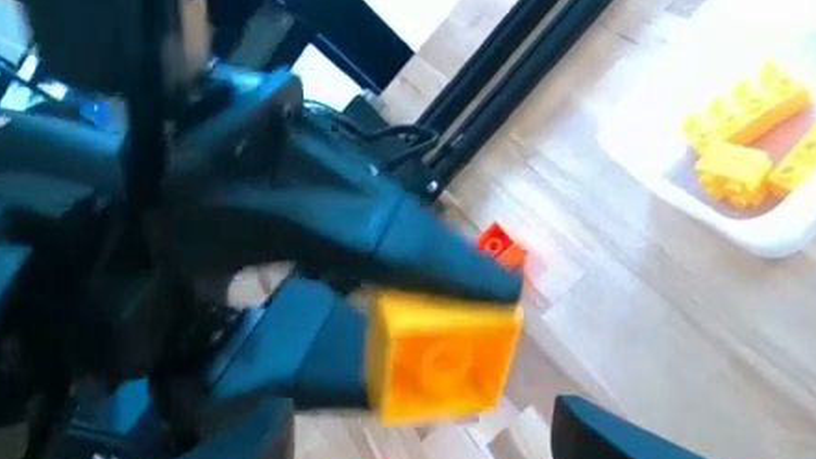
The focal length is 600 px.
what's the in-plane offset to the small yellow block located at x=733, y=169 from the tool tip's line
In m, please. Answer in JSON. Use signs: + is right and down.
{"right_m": 0.196, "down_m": -0.015}
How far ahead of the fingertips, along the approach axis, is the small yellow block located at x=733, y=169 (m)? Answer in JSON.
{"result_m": 0.256}
